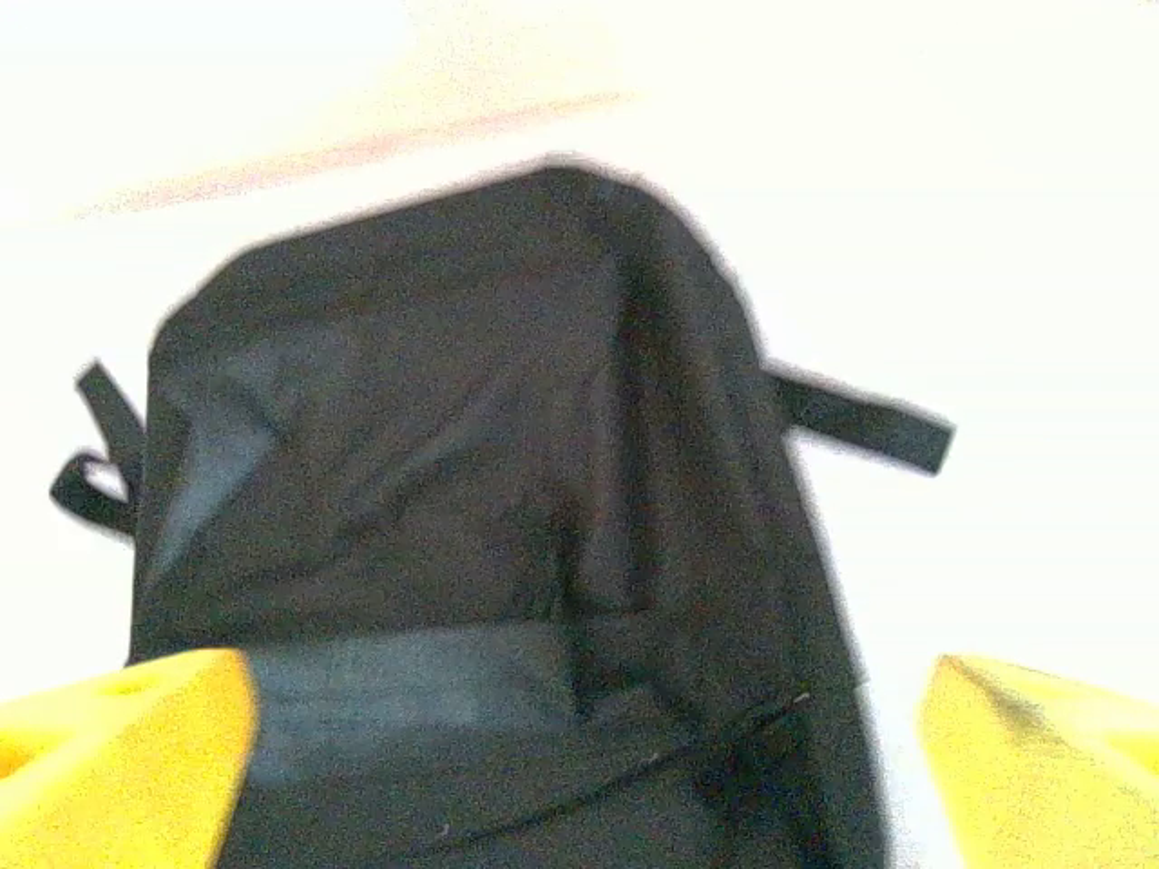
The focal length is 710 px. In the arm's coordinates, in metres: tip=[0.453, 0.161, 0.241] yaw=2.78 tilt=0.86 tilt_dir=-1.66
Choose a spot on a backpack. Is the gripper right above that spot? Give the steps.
Backpack: at (471, 471)
Going straight down, the gripper lands at: (728, 692)
Gap right in the image ~ -0.096 m
Gap up in the image ~ 0.084 m
Image right, in the arm's axes = (cos(yaw), sin(yaw)) = (cos(2.78), sin(2.78)) = (-0.935, 0.354)
Image up, in the arm's axes = (-sin(yaw), cos(yaw)) = (-0.354, -0.935)
Move = gap right * image right + gap up * image up = -0.096 * (-0.935, 0.354) + 0.084 * (-0.354, -0.935) = (0.060, -0.113) m
New position = tip + move = (0.453, 0.161) + (0.060, -0.113) = (0.513, 0.048) m
Length of the move = sqrt(0.060**2 + (-0.113)**2) = 0.128 m
Lined up (within 0.02 m)? 0.128 >= 0.02, so no
